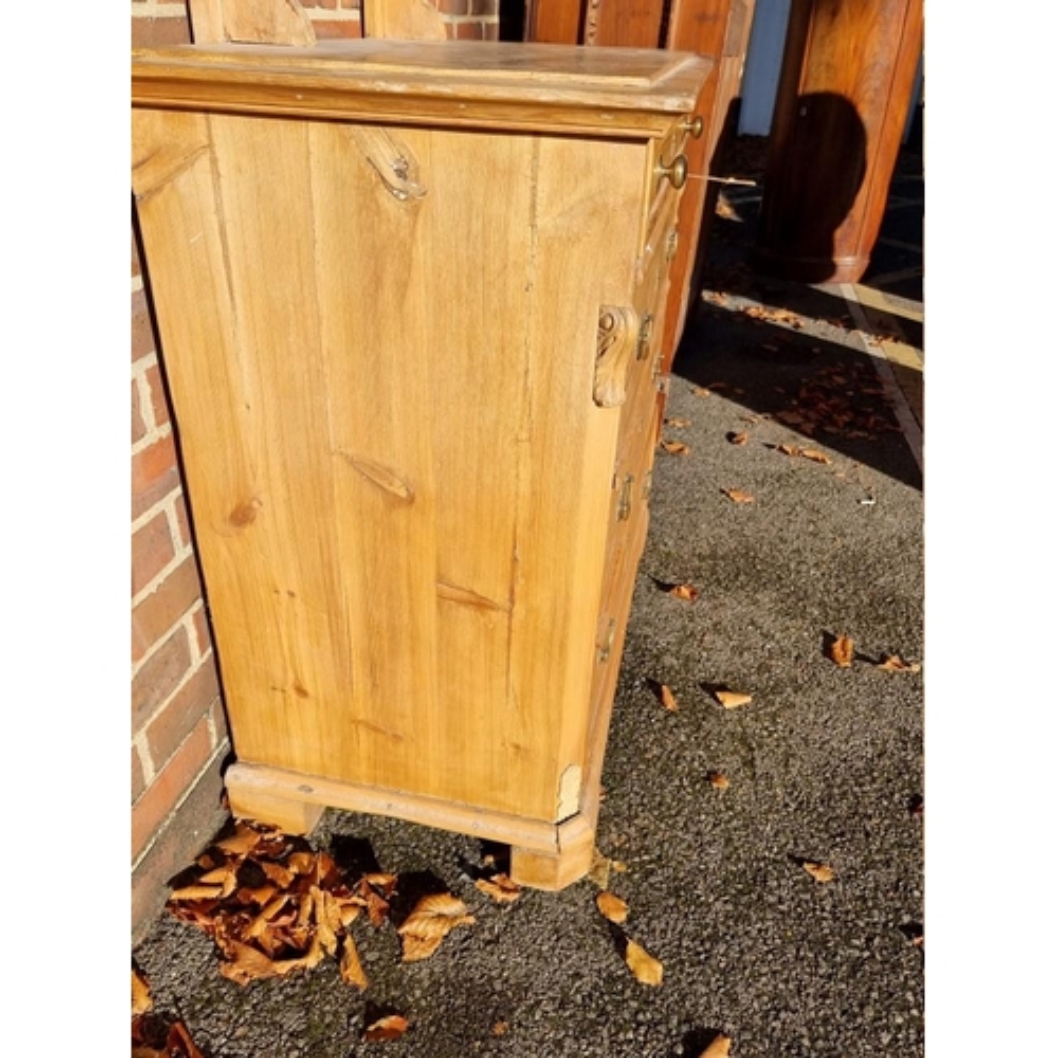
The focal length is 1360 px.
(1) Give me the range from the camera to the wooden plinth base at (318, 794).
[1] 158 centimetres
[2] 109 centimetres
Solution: 1
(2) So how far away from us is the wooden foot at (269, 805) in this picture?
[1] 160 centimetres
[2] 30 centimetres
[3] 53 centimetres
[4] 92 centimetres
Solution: 1
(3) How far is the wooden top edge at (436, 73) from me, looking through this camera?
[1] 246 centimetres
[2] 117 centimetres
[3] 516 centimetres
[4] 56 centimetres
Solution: 2
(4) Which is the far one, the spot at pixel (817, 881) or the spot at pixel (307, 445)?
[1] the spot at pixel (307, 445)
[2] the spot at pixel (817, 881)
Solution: 2
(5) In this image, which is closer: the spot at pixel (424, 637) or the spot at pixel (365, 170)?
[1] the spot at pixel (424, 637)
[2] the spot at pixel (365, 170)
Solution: 2
